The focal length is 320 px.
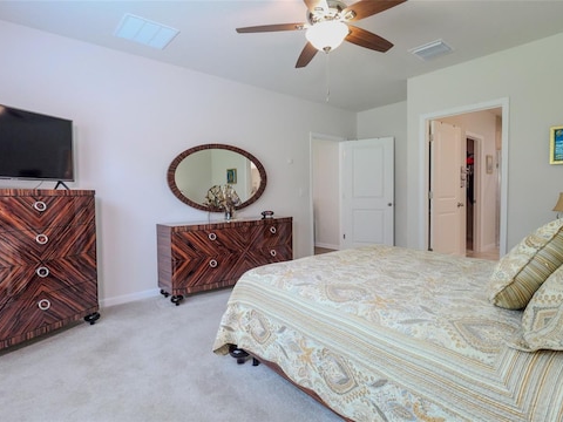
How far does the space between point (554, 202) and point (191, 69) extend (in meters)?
3.99

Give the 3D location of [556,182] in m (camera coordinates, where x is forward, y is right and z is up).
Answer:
(3.09, 2.64, 0.28)

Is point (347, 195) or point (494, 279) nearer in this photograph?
point (494, 279)

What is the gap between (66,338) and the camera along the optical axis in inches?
92.8

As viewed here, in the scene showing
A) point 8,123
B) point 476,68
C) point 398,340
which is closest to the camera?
point 398,340

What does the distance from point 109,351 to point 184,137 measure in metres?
2.32

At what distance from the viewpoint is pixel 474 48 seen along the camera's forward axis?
10.5 ft

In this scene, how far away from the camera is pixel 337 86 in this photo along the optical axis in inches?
165

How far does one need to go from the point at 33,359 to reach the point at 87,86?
235cm

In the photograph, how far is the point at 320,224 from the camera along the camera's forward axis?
6.34 m

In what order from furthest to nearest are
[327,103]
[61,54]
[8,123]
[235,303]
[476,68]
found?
1. [327,103]
2. [476,68]
3. [61,54]
4. [8,123]
5. [235,303]

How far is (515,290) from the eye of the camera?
1.19 metres

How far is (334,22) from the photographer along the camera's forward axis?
200 cm

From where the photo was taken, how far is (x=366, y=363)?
3.94 feet

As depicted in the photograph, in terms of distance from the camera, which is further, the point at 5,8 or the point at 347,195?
the point at 347,195

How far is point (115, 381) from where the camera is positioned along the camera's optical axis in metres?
1.81

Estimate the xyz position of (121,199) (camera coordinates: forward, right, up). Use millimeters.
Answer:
(3178, -1630, 114)

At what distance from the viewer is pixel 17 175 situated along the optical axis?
7.58ft

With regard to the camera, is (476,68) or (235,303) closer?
(235,303)

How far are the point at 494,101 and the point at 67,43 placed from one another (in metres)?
4.25

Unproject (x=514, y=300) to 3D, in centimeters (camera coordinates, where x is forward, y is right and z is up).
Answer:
(120, 86, -33)

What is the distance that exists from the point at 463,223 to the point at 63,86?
5269mm

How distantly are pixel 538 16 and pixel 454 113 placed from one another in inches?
45.8
